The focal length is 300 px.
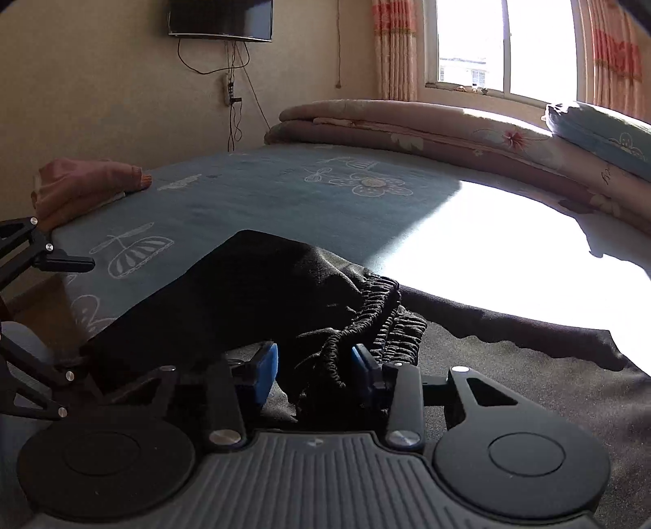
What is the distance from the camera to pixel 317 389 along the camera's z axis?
13.6 cm

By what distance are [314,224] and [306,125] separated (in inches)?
37.97

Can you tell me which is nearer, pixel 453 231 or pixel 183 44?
pixel 453 231

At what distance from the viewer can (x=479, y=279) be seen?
0.286m

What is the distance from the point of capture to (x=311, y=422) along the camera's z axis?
134mm

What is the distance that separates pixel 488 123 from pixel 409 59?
5.973 ft

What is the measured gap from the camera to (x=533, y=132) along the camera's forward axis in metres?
0.656

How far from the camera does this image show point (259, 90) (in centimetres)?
170.6

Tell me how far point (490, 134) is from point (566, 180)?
282mm

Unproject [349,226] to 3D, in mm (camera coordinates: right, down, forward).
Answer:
(51, -79, 439)

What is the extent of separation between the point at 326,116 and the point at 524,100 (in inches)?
69.17

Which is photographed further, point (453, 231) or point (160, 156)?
point (160, 156)

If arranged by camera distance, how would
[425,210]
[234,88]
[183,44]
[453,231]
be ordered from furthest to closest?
[234,88]
[183,44]
[425,210]
[453,231]

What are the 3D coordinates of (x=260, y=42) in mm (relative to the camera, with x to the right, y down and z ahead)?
(-363, -1571, 1533)

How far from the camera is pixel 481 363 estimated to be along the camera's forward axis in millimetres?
194

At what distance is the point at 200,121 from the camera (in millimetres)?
1480

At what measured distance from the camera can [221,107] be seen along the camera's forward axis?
1.548 meters

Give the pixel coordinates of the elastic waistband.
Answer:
(366, 318)
